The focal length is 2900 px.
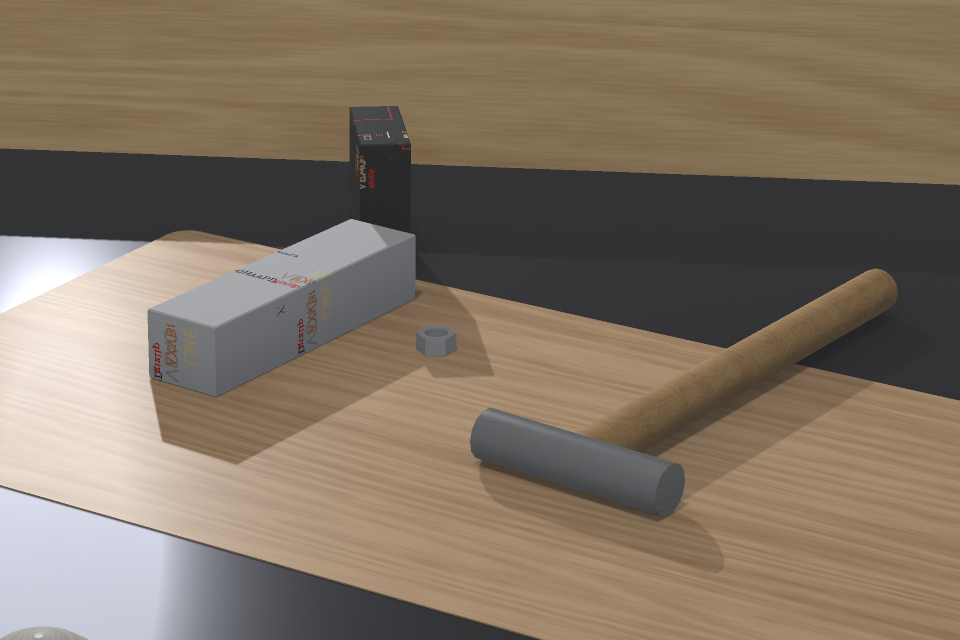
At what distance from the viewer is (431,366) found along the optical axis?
157.3cm

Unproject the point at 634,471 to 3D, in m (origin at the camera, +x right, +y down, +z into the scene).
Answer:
(0.074, 0.073, 1.393)

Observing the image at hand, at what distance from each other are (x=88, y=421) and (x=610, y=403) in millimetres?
273

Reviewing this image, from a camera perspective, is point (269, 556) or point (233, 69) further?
point (233, 69)

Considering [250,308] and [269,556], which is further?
[250,308]

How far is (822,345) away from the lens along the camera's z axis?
1591 mm

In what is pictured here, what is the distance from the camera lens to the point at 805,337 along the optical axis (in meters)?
1.57

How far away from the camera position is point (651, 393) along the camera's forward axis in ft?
4.84

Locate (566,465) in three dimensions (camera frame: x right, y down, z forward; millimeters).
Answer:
(42, 71, 1413)

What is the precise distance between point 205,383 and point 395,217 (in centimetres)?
21.3

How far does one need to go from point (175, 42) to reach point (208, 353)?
456 millimetres

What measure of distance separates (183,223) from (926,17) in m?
0.50

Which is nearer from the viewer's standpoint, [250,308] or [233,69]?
[250,308]

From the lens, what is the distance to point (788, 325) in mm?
1568

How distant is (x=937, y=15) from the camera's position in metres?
1.88

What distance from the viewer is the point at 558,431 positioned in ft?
4.68

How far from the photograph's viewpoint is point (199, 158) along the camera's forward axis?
190.6cm
